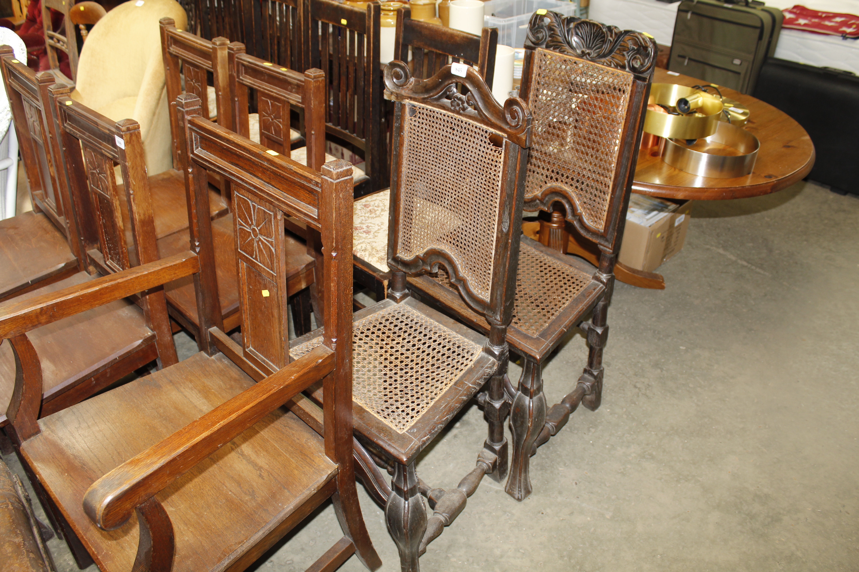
Q1. How far apart, point to point, are the chair back rail at (457,184) and the wooden slat back at (265,229)?
A. 0.4 meters B. 0.3 meters C. 0.2 meters
A1. A.

Q2. From where this photo was taken, how far away is the wooden slat back at (265,229)?
A. 0.4 meters B. 1.0 meters C. 0.6 meters D. 1.4 meters
A2. D.

Q3. Is the cardboard box at (654,231) at less than 6 meters from the camera?
A. No B. Yes
A3. B.

